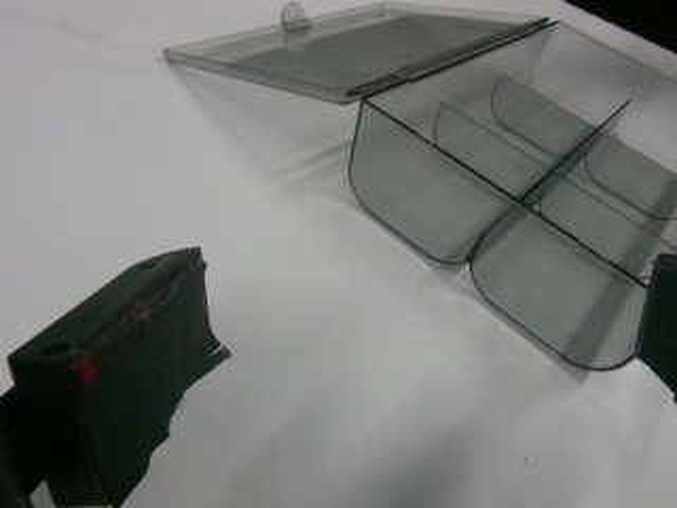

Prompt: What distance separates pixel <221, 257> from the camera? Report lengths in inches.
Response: 6.4

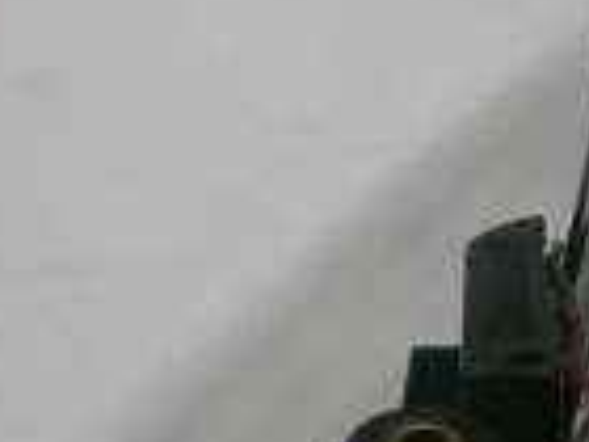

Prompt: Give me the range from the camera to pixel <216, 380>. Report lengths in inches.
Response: 7.9

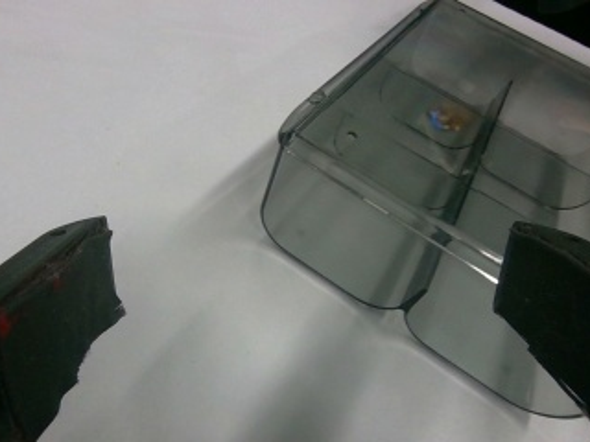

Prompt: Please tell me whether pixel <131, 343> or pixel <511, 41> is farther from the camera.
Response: pixel <511, 41>

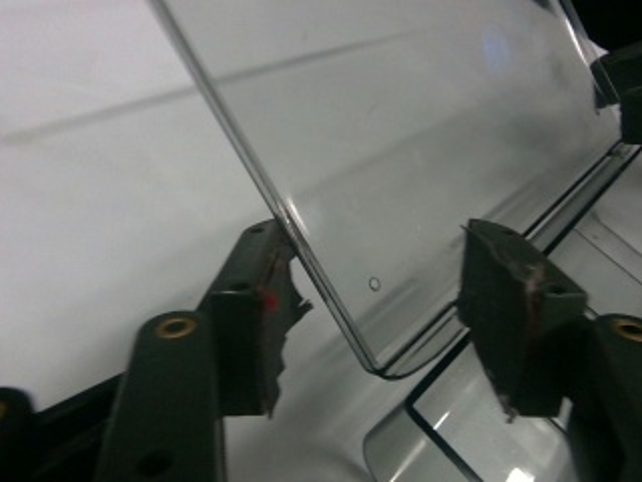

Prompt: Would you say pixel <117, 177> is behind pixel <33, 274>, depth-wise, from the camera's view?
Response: Yes

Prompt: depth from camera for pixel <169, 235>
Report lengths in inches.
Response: 6.1

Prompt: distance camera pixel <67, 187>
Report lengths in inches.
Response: 6.2

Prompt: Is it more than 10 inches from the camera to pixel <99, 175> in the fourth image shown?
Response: No

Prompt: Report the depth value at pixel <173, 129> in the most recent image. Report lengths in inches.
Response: 7.4

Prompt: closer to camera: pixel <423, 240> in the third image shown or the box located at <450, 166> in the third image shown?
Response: pixel <423, 240> in the third image shown

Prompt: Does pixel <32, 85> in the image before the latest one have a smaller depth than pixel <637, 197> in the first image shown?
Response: Yes

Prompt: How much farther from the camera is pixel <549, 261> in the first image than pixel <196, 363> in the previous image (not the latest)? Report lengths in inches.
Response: 0.8

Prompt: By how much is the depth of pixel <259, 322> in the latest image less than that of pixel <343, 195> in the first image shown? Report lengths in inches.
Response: 4.7

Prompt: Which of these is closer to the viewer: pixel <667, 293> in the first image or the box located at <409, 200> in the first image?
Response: pixel <667, 293> in the first image

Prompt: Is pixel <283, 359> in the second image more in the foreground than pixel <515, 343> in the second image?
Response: No

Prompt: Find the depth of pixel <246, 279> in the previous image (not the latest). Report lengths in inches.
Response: 5.5

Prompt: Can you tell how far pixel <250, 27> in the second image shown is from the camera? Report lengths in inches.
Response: 11.7

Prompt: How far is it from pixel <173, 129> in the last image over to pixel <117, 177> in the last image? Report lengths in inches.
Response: 1.4

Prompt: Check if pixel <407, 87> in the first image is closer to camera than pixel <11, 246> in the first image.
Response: No

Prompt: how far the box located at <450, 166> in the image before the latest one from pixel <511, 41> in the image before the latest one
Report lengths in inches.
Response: 3.3

